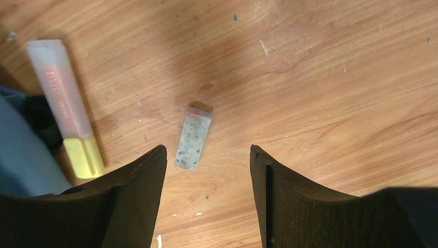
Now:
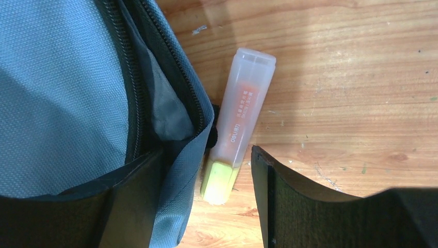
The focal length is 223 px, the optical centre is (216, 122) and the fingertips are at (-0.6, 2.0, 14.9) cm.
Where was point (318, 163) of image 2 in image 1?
[159, 114]
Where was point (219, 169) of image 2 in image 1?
[71, 144]
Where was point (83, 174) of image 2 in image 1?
out of view
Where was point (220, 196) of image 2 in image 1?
[86, 170]
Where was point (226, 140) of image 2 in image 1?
[61, 118]
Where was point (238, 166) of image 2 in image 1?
[90, 137]
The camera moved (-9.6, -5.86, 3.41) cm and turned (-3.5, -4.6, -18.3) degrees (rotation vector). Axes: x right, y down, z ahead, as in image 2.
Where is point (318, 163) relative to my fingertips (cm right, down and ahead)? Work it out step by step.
Same point in image 1: (159, 114)
Lens distortion: small
With the camera's turn undone = (159, 114) rotated by (3.5, 4.6, 18.3) degrees = (185, 86)
Disparity in x = 185 - 318 = -133 px
Pixels from centre = 185 - 216 = -31 px
Depth = (focal length * move right - pixels from centre * move ahead) / disparity = (223 * (-9.6) - (-31) * 3.41) / (-133) = (-2140.8 - (-105.71)) / (-133) = -2035.09 / (-133) = 15.3 cm
Right of the camera = (x - centre x) * depth / focal length = (318 - 216) * 15.3 / 223 = 7.0 cm
Down from the camera = (y - centre y) * depth / focal length = (163 - 122) * 15.3 / 223 = 2.8 cm
Offset = (right, down, depth) - fingertips = (7.0, 2.8, 15.3) - (-0.6, 2.0, 14.9) = (7.6, 0.8, 0.4) cm
Is that point where the fingertips would close? no
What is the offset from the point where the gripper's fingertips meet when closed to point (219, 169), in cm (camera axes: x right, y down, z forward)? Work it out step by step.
Same point in image 1: (71, 144)
Lens distortion: small
With the camera's turn undone = (71, 144) rotated by (3.5, 4.6, 18.3) degrees = (97, 88)
Disparity in x = 97 - 219 = -122 px
Pixels from centre = 97 - 216 = -119 px
Depth = (focal length * move right - pixels from centre * move ahead) / disparity = (223 * (-9.6) - (-119) * 3.41) / (-122) = (-2140.8 - (-405.79)) / (-122) = -1735.01 / (-122) = 14.2 cm
Right of the camera = (x - centre x) * depth / focal length = (219 - 216) * 14.2 / 223 = 0.2 cm
Down from the camera = (y - centre y) * depth / focal length = (169 - 122) * 14.2 / 223 = 3.0 cm
Offset = (right, down, depth) - fingertips = (0.2, 3.0, 14.2) - (-0.6, 2.0, 14.9) = (0.8, 1.0, -0.7) cm
Is that point where the fingertips would close? yes
